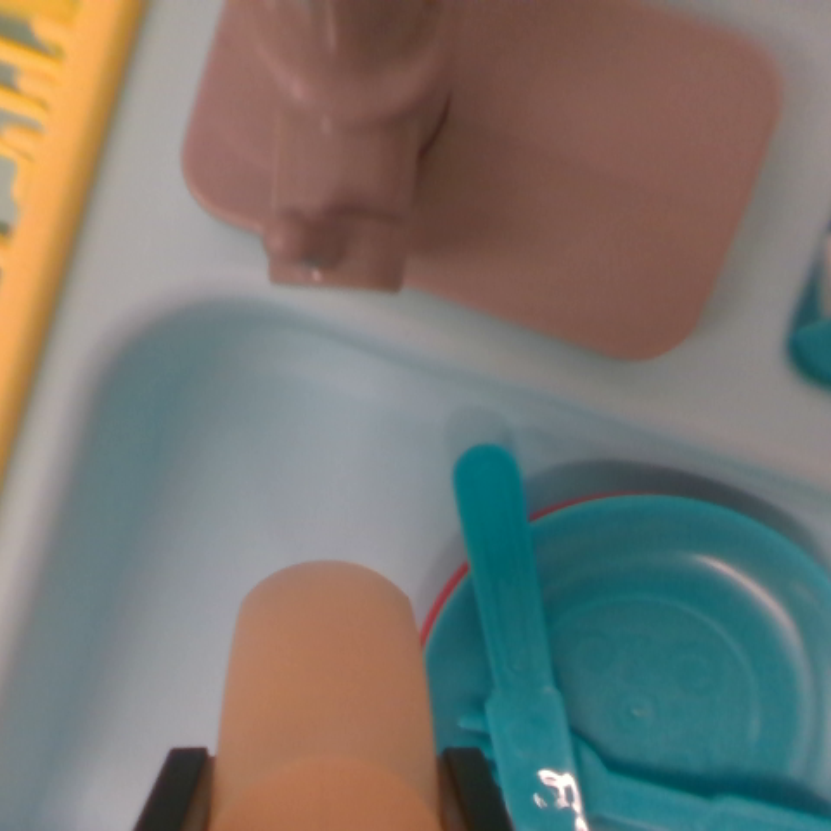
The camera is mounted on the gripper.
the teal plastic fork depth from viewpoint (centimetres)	23.3
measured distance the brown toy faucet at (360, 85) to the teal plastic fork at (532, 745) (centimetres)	16.2
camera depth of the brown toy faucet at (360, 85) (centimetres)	11.8
